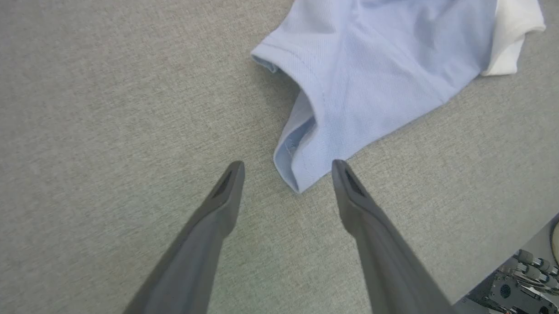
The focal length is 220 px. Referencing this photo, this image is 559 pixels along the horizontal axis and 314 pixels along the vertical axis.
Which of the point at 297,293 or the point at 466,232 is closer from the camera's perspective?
the point at 297,293

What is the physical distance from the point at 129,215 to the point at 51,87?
0.316ft

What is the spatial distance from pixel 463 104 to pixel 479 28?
57mm

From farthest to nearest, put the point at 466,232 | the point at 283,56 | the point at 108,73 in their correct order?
the point at 466,232, the point at 108,73, the point at 283,56

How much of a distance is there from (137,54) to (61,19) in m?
0.061

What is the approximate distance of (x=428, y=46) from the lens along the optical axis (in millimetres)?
158

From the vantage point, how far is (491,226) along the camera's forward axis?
17.9 cm

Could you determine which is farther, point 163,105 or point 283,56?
point 163,105

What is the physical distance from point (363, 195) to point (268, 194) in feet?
0.230

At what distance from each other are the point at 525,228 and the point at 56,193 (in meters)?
0.364

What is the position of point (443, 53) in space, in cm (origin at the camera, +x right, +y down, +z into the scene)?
(12.1, -7.6, 15.7)

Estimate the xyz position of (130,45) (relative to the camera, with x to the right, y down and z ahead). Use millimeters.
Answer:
(-99, -74, 142)

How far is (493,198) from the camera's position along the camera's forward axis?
17.8cm

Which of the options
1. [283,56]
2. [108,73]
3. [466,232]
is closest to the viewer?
[283,56]

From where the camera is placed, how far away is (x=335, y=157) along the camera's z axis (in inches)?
5.81

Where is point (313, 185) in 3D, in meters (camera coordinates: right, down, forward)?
(0.022, 0.019, 0.149)

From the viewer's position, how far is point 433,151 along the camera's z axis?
0.543 ft

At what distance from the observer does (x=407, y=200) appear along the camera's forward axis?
0.161 m

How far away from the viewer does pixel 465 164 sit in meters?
0.171

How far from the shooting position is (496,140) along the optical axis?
6.97 inches

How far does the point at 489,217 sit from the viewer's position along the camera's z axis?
17.8 cm

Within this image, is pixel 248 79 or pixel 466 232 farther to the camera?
pixel 466 232

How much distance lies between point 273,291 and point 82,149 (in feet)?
0.485
